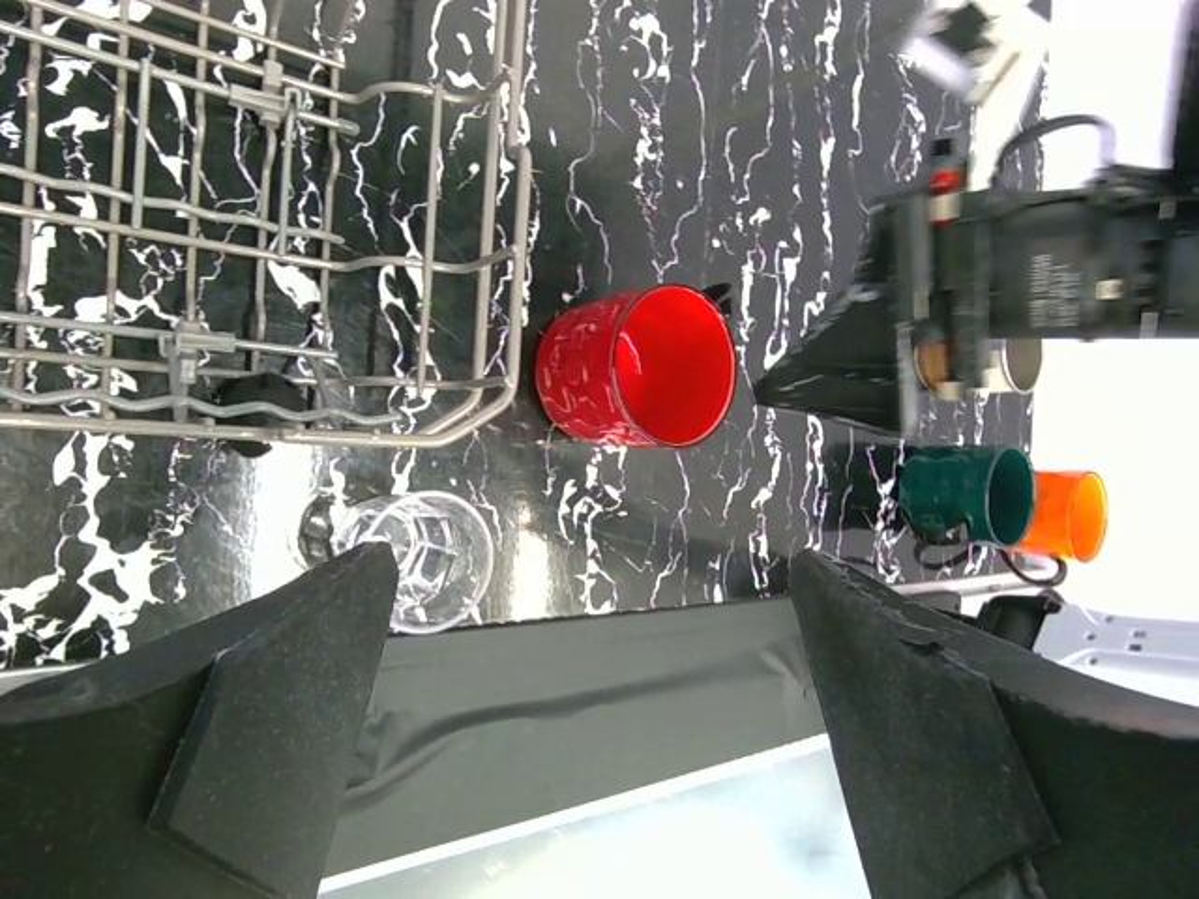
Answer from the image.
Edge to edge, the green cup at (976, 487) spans 72 millimeters.
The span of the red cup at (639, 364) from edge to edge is 80 millimeters.
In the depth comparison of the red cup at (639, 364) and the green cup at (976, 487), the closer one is the red cup.
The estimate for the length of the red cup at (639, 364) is 114 millimeters.
